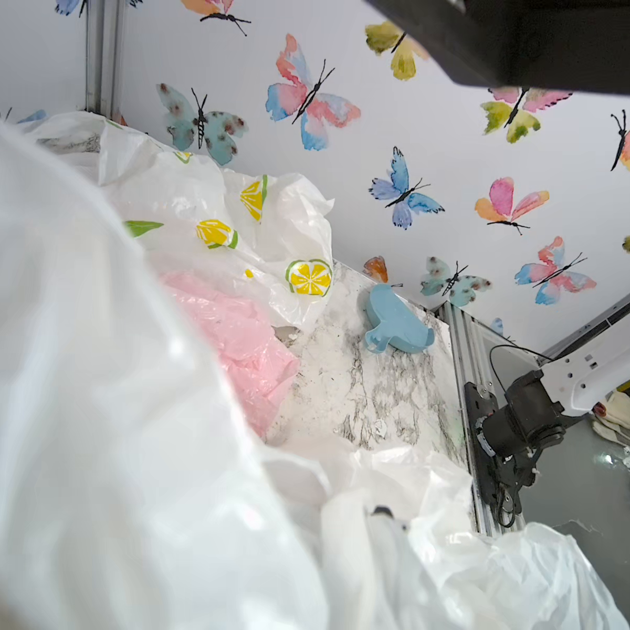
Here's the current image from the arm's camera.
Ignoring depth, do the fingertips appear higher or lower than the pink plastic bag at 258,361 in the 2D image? Lower.
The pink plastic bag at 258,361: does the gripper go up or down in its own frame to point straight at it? Down.
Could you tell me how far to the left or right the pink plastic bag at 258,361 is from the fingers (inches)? Left: 3.5in.
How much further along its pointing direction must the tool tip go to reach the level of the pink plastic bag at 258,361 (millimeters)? 235mm.
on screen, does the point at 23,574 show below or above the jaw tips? Below.
